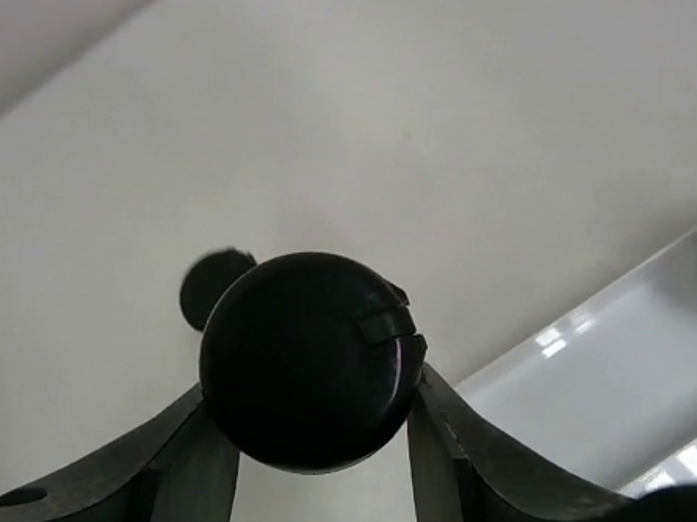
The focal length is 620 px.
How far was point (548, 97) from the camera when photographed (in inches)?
15.56

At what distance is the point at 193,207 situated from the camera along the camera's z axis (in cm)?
42.0

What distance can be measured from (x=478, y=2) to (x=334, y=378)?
390 millimetres

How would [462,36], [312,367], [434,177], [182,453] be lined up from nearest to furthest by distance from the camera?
[182,453], [312,367], [434,177], [462,36]

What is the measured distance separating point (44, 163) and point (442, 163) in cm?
29.6

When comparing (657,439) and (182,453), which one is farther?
(657,439)

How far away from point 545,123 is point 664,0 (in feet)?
0.384

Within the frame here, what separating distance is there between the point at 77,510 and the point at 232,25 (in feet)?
1.527

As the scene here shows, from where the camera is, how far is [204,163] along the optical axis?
43.3cm

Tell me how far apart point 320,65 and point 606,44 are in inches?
7.49

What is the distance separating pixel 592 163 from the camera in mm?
371

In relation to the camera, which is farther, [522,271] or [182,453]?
[522,271]

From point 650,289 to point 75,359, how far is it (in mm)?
347

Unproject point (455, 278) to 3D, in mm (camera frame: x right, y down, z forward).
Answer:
(62, 10, 361)

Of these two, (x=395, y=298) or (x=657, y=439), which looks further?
(x=657, y=439)

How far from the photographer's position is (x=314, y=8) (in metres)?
0.468

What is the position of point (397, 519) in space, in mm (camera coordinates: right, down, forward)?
(25, 134, 314)

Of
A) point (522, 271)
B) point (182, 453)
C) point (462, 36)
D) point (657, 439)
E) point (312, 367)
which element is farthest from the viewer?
point (462, 36)

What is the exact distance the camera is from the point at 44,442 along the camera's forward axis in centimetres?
37.5

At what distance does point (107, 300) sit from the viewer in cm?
40.6

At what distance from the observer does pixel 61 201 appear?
44.8 centimetres

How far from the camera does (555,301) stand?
342 mm

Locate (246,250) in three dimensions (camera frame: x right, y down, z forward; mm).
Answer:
(-65, -7, 398)
